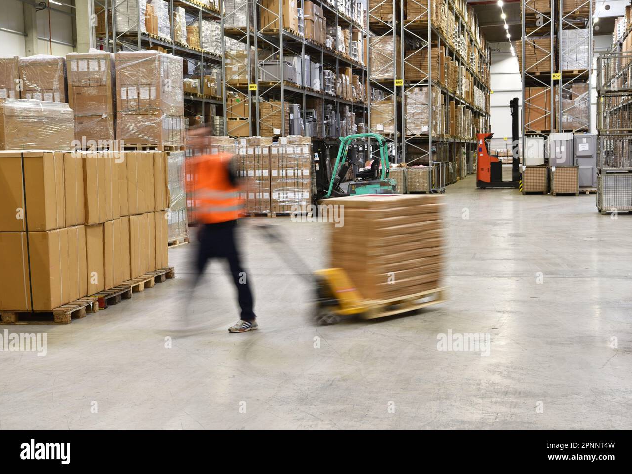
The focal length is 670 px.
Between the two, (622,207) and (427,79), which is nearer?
(622,207)

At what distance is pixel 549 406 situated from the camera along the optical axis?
3.56 meters

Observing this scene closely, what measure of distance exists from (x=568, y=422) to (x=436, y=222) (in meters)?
2.83

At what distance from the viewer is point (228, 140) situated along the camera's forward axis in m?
13.7

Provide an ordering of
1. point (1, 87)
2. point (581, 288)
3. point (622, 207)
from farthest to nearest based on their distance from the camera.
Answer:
point (622, 207) → point (1, 87) → point (581, 288)

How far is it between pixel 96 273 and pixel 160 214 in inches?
56.1

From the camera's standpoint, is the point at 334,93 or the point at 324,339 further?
the point at 334,93

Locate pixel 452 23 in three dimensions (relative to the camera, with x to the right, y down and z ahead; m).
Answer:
(4.43, -6.92, 21.66)

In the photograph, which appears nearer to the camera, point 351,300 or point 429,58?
point 351,300

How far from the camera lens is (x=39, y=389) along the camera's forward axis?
13.1 feet

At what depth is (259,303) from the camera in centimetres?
631

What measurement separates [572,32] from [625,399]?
17.0m

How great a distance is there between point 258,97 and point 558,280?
416 inches

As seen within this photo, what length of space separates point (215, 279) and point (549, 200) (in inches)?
449

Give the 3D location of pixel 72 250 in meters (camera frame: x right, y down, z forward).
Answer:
(-2.13, 0.12, 5.85)

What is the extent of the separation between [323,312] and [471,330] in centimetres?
120

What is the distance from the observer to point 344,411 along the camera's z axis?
3.53 meters

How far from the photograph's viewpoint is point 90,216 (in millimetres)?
6094

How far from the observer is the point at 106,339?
515 cm

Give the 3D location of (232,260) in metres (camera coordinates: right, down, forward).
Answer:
(-0.66, 0.19, 5.27)

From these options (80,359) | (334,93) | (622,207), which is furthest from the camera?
(334,93)

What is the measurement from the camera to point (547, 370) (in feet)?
13.8

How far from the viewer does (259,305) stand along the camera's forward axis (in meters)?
6.25
